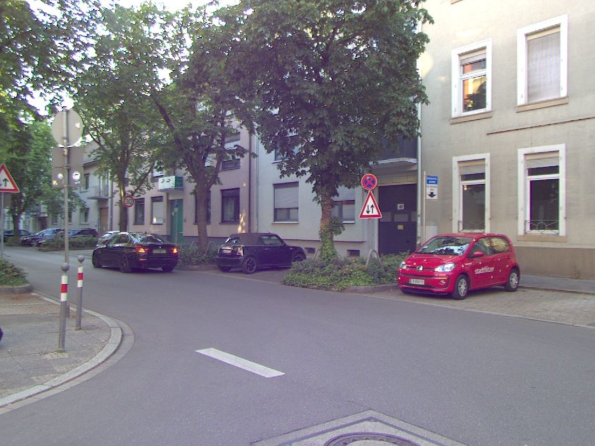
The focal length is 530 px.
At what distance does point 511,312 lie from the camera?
10366 mm

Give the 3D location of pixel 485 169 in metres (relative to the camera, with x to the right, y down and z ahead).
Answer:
(6.24, -1.74, 18.24)

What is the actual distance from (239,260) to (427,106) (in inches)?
348

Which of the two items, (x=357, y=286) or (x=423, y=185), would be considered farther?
(x=423, y=185)

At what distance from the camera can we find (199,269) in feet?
61.8

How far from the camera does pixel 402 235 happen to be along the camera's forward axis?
21.7 m

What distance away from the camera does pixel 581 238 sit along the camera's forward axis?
1592 centimetres

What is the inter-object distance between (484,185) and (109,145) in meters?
18.7

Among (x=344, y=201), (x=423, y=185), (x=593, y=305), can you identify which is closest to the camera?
(x=593, y=305)

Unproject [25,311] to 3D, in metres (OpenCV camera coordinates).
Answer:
(-4.60, 1.44, 8.70)

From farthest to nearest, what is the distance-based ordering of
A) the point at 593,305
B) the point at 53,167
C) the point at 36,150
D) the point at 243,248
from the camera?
the point at 36,150 → the point at 243,248 → the point at 593,305 → the point at 53,167

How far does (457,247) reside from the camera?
12.9 m

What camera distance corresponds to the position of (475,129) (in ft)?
60.6

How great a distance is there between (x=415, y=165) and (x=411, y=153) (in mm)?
505

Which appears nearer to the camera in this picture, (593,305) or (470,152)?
(593,305)

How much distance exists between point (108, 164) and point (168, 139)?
4103mm

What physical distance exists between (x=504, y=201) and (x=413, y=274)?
22.0ft

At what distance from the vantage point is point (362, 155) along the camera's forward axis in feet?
60.2

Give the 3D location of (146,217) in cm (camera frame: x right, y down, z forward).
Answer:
(-1123, -41, 3876)

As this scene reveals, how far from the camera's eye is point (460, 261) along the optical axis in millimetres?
12599

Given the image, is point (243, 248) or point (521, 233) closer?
point (521, 233)

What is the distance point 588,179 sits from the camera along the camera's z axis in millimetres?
15757

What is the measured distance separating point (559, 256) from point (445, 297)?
6229 millimetres
